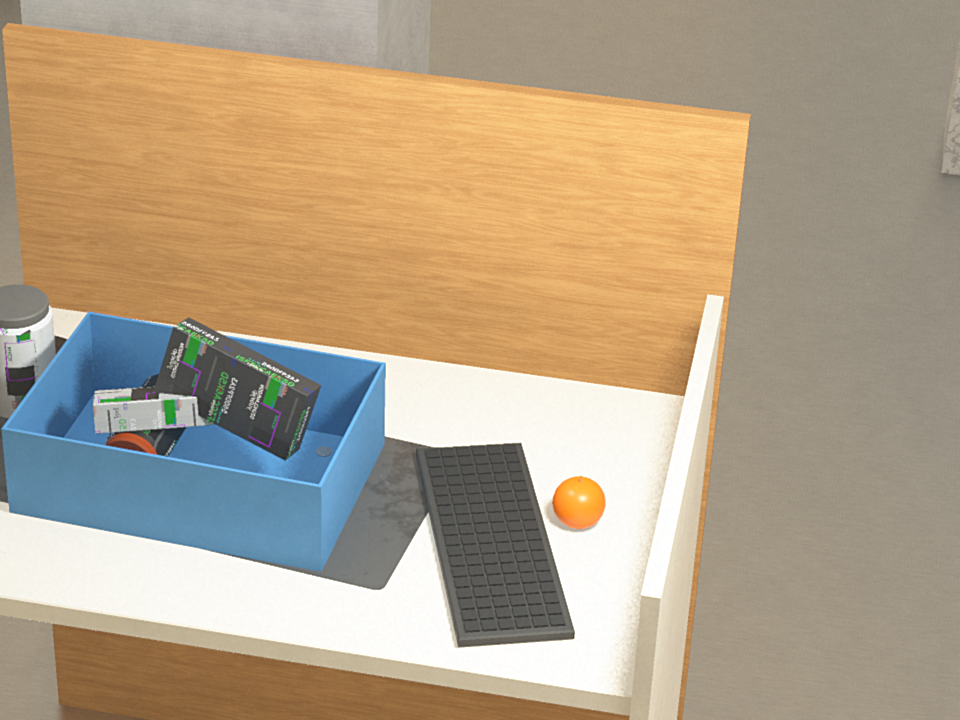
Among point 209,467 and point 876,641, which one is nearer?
point 209,467

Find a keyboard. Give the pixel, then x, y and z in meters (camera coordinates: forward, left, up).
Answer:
(493, 546), at (2.689, -0.015, -0.214)

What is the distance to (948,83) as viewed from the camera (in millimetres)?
5678

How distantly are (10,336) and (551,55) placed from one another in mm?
3087

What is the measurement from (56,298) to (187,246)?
22.6cm

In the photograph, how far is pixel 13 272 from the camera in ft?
15.765

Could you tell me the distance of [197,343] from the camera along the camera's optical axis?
106.90 inches

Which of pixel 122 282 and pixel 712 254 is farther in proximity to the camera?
pixel 122 282

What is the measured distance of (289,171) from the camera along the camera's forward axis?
3.111 metres

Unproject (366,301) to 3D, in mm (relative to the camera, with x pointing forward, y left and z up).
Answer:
(3200, 155, 80)

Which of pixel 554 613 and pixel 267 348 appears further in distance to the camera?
pixel 267 348

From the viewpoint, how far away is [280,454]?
272.3 centimetres

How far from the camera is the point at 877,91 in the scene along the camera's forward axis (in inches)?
221.61

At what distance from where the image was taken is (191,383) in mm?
2737

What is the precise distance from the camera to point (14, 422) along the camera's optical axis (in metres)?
2.694

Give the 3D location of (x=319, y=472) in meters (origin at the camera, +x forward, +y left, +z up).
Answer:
(2.819, 0.193, -0.135)

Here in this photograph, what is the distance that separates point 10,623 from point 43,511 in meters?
1.229

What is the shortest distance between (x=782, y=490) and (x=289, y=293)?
1.376 metres
